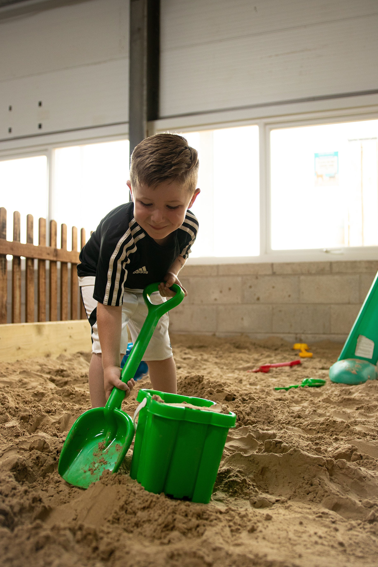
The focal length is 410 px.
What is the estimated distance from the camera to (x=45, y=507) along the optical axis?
98 cm

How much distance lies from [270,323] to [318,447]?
2936mm

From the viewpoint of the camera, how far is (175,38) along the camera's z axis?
15.7 feet

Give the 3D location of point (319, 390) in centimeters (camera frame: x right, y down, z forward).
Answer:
(77, 63, 239)

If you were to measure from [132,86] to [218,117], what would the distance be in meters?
1.06

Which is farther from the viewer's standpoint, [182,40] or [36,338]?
[182,40]

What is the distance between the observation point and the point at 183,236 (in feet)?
5.38

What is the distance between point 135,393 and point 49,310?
183 cm

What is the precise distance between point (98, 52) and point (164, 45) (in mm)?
881

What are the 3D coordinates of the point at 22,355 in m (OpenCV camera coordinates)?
(-1.22, 0.53, 2.99)

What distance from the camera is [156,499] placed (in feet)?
3.27

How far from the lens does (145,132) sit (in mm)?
4783

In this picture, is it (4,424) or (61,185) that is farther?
(61,185)

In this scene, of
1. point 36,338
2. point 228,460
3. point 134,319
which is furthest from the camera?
point 36,338

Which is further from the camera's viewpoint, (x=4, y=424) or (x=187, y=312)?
(x=187, y=312)

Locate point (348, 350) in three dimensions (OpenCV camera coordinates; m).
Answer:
(1.07, 0.45, 2.73)

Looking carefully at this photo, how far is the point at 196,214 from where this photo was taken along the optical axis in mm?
4735

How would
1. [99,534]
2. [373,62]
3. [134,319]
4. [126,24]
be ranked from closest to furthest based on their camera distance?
[99,534]
[134,319]
[373,62]
[126,24]

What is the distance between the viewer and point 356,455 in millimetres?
1378

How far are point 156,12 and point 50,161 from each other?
2.21 metres

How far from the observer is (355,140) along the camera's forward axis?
4174 mm

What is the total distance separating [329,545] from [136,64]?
491 centimetres

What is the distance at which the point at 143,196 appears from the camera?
1.25 m
